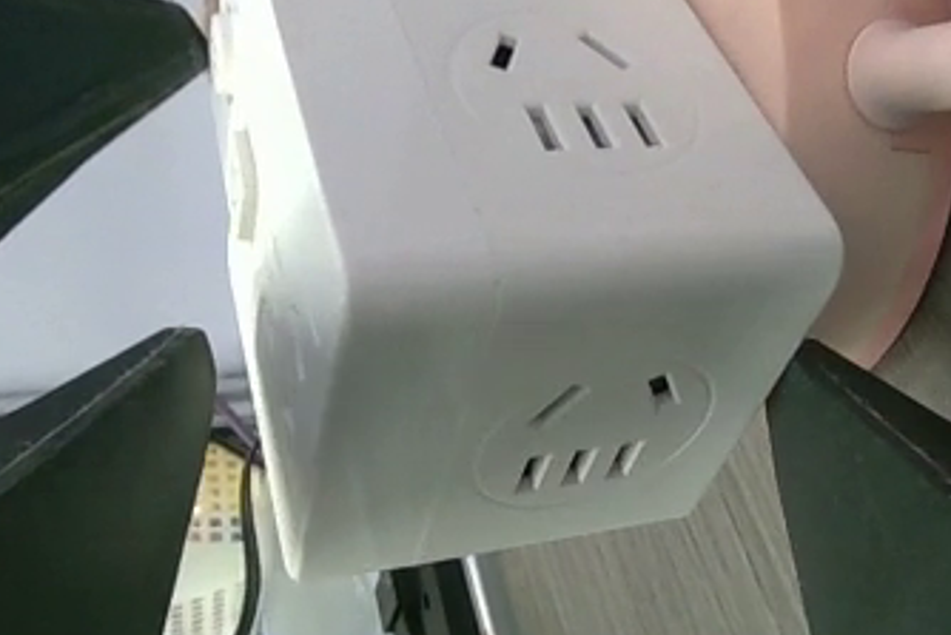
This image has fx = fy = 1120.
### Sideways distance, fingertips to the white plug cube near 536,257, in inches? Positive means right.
0.2

